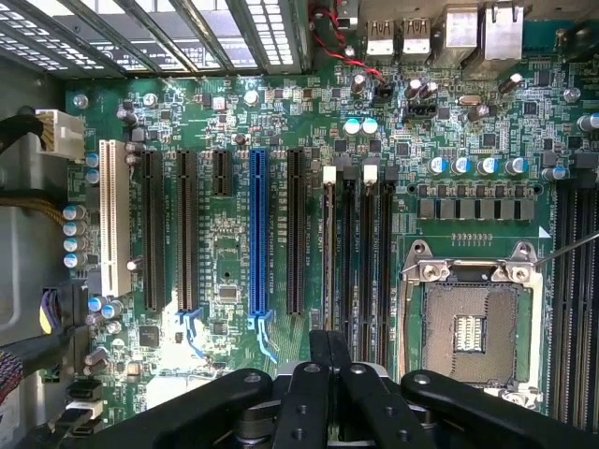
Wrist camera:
depth of the motherboard at (x=233, y=252)
In metres, please.
0.210
Tell me if point (x=108, y=390) is farther away than point (x=384, y=400).
yes
Work out how far the motherboard at (x=233, y=252) is from point (x=112, y=151). In metres, please.
0.085
Could you estimate how far the ram at (x=329, y=270) is from the camera? In metres, please.
0.203
0.4 metres: is point (x=503, y=137) farther than that from the camera?
no
Point (x=339, y=156) — depth? In metres, please.
0.202
